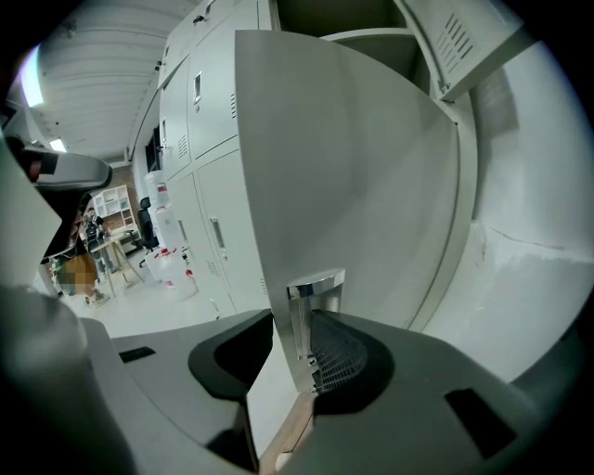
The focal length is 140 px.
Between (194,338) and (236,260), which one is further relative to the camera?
(236,260)

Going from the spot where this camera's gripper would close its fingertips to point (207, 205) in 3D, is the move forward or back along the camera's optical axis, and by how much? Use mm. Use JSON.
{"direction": "forward", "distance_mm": 250}

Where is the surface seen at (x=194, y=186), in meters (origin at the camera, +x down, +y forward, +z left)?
(-0.159, 0.358, 0.303)

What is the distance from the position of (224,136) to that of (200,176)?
0.146m

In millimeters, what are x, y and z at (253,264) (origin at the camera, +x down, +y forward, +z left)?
(66, 352, 105)

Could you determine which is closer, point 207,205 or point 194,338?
point 194,338

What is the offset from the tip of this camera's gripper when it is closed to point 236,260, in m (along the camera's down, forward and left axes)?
(0.007, 0.276, 0.160)

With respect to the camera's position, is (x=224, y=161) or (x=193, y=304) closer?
(x=224, y=161)

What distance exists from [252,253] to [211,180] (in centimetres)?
21.8

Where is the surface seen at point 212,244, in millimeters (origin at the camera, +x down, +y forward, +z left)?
(17, 419, 268)

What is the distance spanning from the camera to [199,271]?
0.579m

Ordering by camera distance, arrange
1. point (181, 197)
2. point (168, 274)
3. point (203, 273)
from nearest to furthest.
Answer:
point (181, 197), point (203, 273), point (168, 274)

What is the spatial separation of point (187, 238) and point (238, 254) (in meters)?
0.332

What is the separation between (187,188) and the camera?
1.249 ft

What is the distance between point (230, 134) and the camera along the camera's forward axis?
23.8cm

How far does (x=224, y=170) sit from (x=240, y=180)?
5.9 cm

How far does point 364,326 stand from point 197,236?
558 mm

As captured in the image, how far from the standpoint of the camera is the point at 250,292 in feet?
1.369

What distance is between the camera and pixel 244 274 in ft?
1.279

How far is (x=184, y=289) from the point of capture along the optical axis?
1069 mm

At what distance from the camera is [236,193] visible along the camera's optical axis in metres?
0.288

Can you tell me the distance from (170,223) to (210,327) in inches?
74.87

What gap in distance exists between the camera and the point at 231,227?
13.31 inches

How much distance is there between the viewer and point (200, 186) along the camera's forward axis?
34.3cm

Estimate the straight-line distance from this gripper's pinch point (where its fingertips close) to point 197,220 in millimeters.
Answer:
457

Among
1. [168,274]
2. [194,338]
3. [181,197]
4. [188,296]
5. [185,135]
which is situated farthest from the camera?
[188,296]

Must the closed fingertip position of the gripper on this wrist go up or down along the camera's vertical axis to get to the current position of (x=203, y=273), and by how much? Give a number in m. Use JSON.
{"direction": "down", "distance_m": 0.099}
